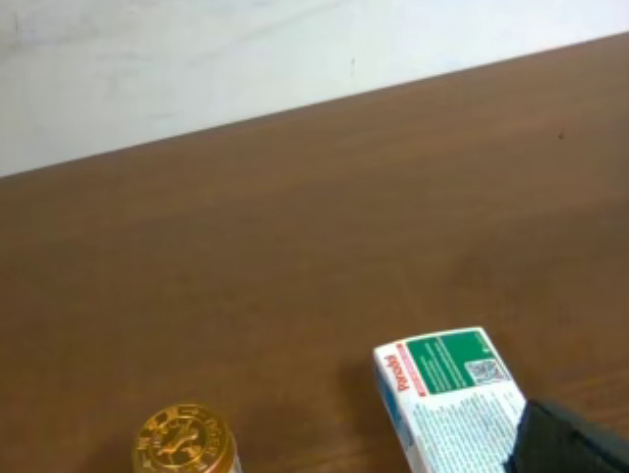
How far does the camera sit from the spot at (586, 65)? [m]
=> 0.614 metres
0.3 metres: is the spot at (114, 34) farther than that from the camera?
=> Yes
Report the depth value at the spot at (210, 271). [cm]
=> 42.2 centimetres
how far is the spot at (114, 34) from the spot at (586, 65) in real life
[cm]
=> 43.1 centimetres
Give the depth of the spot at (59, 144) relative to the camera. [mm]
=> 604 millimetres
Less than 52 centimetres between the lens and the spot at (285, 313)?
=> Yes
